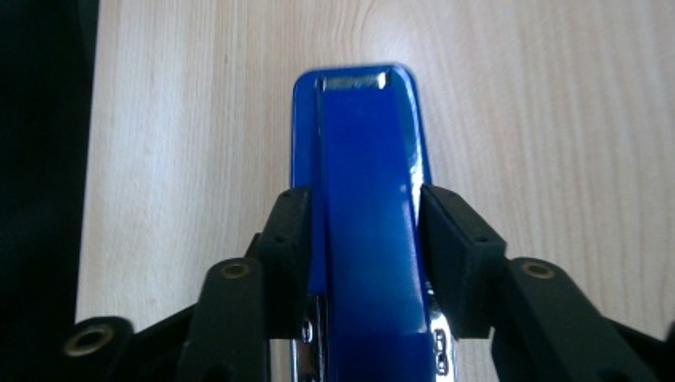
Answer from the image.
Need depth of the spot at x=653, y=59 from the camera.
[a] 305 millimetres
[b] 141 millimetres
b
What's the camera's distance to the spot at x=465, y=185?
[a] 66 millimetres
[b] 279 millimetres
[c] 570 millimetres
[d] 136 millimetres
d
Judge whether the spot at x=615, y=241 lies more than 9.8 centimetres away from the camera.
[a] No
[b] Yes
b
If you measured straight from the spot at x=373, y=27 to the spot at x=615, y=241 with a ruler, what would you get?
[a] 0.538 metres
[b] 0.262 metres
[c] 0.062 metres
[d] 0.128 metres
d
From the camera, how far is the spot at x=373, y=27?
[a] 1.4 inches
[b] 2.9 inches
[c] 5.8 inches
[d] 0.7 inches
c
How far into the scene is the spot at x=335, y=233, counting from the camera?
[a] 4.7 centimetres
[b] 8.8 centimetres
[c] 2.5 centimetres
b
